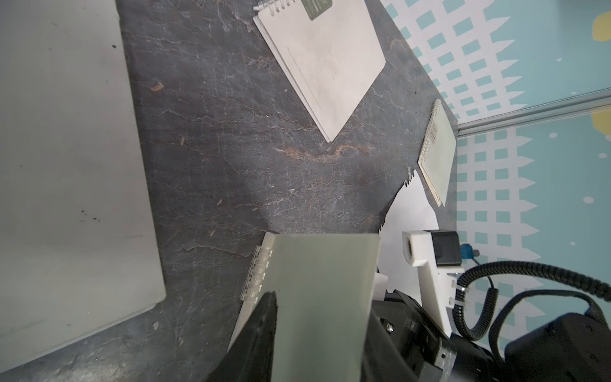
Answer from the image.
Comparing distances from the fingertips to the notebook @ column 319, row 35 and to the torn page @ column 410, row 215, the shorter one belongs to the notebook.
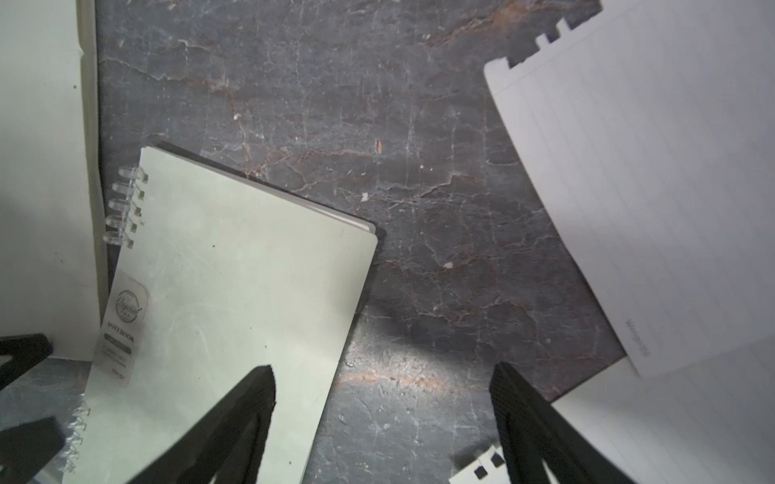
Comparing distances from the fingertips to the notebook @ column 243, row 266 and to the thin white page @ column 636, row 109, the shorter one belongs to the notebook.
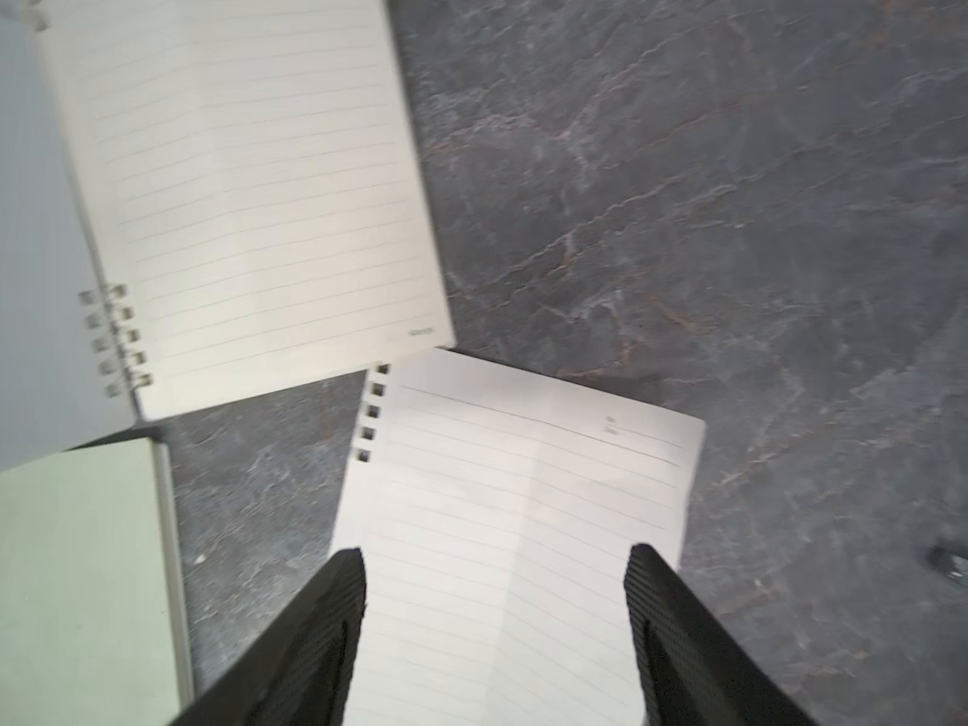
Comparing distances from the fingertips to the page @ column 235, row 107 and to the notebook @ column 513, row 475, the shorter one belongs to the notebook.
